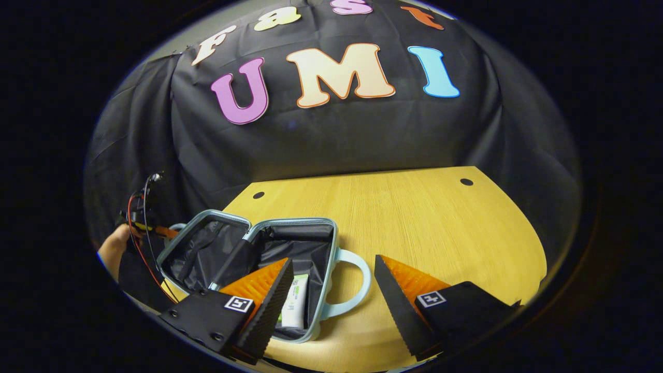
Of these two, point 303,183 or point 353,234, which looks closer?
point 353,234

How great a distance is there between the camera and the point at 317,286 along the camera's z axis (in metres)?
0.278

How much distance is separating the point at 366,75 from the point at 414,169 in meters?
0.480

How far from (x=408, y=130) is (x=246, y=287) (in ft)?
2.223

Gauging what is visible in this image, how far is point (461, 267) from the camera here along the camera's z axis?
0.242m

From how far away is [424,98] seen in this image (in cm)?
46.7

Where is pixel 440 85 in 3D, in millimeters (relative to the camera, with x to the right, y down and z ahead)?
(435, -479, 419)

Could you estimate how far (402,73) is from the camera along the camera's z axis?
0.430 meters

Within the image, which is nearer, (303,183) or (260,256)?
(260,256)

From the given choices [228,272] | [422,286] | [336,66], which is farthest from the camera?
[336,66]

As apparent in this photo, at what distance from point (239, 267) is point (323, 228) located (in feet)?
0.714

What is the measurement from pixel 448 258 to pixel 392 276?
0.294m

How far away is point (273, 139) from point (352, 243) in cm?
52.5

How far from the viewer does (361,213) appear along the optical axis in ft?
1.568

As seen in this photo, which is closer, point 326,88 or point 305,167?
point 326,88

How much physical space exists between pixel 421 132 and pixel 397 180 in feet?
0.801

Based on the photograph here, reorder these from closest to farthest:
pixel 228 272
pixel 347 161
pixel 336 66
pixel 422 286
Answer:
pixel 422 286 → pixel 228 272 → pixel 336 66 → pixel 347 161

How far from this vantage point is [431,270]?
10.41 inches

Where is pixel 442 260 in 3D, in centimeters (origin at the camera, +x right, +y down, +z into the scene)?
(24.5, 17.5, 27.8)

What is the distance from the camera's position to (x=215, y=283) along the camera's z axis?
0.212 metres

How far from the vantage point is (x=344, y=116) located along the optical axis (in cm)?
54.9

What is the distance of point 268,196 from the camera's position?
0.652 m

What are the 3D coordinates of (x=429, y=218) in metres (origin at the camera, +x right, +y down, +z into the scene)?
(0.272, 0.088, 0.399)
